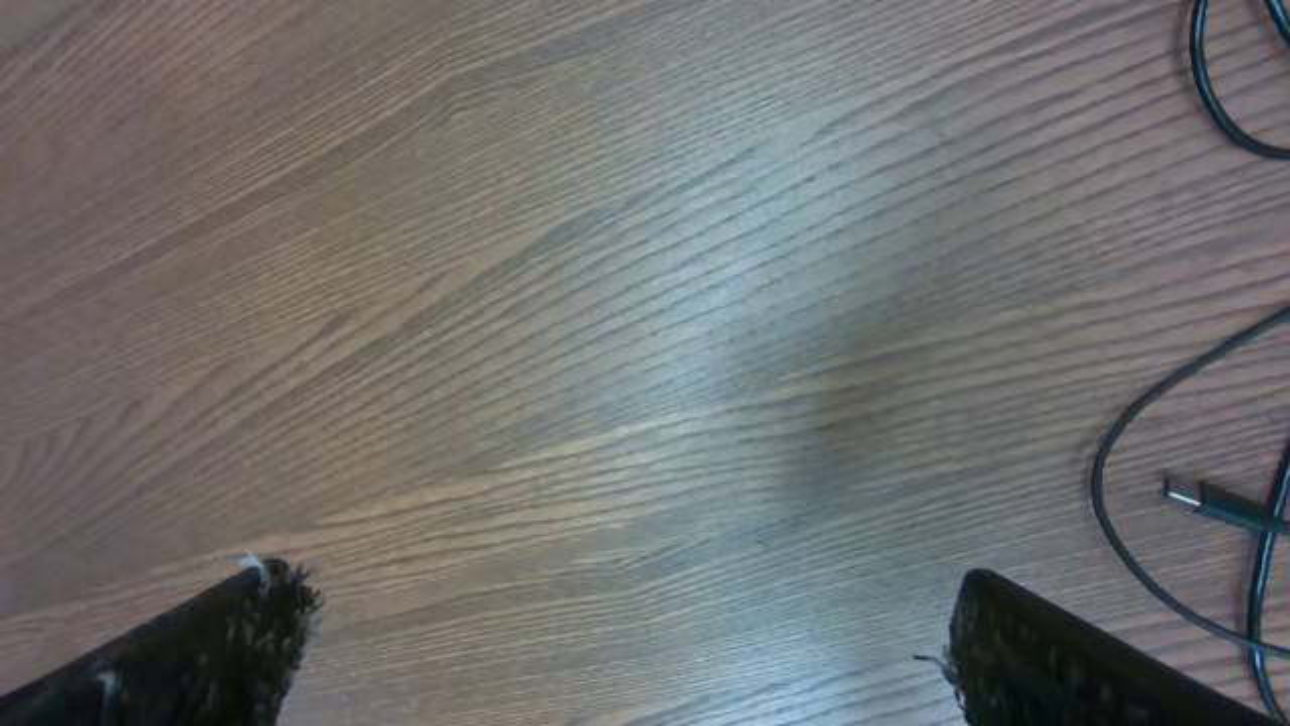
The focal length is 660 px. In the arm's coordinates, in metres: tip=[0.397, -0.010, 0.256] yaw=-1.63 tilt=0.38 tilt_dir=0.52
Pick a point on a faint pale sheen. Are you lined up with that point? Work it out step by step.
Faint pale sheen: at (766, 303)
Going straight down, the gripper lands at: (748, 371)
Error right in the picture ≈ 0.009 m
Error up in the picture ≈ 0.036 m
Picture right, in the arm's axes = (cos(yaw), sin(yaw)) = (cos(-1.63), sin(-1.63)) = (-0.059, -0.998)
Picture up, in the arm's axes = (-sin(yaw), cos(yaw)) = (0.998, -0.059)
Move = error right × picture right + error up × picture up = 0.009 × (-0.059, -0.998) + 0.036 × (0.998, -0.059) = (0.035, -0.011) m
Goal = tip + move = (0.397, -0.010) + (0.035, -0.011) = (0.432, -0.021) m
Distance to move = √(0.035² + (-0.011)²) = 0.037 m
Lined up (within 0.02 m)? 0.037 ≥ 0.02, so no
